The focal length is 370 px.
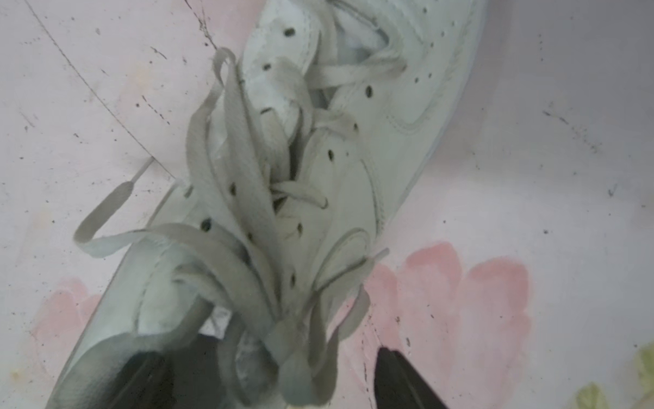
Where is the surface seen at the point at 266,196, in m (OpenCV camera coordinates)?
(-0.017, -0.002, 0.097)

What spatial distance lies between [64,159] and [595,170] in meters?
0.28

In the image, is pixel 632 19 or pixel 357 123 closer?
pixel 357 123

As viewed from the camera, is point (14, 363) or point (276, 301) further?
point (14, 363)

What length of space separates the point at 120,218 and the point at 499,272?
0.21 metres

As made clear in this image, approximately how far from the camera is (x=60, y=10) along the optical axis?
176mm

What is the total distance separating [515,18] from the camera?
189 millimetres

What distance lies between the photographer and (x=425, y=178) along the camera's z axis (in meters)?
0.20

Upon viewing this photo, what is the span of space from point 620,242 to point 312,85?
0.18 meters

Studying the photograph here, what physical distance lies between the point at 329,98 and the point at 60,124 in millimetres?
170

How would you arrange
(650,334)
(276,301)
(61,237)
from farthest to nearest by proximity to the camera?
(650,334) > (61,237) > (276,301)

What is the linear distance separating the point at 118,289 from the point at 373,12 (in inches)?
4.59

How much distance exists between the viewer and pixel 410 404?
8.2 centimetres

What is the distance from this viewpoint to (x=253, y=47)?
4.89 inches

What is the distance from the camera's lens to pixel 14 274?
0.662 feet

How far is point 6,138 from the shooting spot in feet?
0.61

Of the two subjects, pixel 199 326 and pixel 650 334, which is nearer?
pixel 199 326

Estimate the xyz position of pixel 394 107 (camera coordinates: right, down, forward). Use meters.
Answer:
(0.024, -0.033, 0.134)

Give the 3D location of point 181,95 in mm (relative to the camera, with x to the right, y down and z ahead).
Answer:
(-81, -56, 188)

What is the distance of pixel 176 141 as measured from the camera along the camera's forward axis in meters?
0.19

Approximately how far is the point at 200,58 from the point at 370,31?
0.11 metres

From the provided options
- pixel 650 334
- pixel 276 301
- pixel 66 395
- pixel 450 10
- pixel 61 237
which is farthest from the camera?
pixel 650 334

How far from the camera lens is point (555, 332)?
0.715 feet
